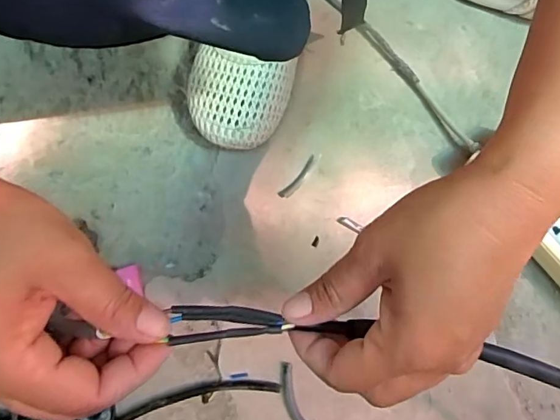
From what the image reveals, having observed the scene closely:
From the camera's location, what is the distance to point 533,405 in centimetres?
39.9

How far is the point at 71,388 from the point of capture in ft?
0.731

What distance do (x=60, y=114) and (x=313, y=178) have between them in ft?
0.951

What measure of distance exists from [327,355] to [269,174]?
10.28 inches

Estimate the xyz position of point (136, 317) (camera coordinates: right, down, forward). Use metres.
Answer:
(-0.067, 0.050, 0.244)

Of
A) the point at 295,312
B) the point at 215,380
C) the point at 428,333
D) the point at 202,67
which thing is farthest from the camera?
the point at 202,67

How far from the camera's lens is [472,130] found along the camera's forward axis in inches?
18.62

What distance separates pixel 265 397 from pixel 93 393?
21.3cm

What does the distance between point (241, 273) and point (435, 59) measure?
1.012 ft

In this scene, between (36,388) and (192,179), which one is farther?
(192,179)

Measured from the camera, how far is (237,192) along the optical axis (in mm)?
474

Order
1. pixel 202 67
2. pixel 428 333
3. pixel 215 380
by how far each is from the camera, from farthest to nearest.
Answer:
1. pixel 202 67
2. pixel 215 380
3. pixel 428 333

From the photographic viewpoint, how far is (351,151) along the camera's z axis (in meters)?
0.475

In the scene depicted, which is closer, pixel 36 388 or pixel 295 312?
pixel 36 388

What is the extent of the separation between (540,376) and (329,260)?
0.203 m

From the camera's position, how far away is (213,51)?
18.55 inches

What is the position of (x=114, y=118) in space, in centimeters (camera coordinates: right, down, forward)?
(-17.6, -10.1, 52.7)

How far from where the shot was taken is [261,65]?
1.490 feet

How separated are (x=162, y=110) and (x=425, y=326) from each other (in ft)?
1.318

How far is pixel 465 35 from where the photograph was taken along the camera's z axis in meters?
0.505

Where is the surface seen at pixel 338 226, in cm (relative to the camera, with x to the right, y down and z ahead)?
(5.7, 1.4, 45.3)

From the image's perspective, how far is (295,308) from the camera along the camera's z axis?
24.6 centimetres
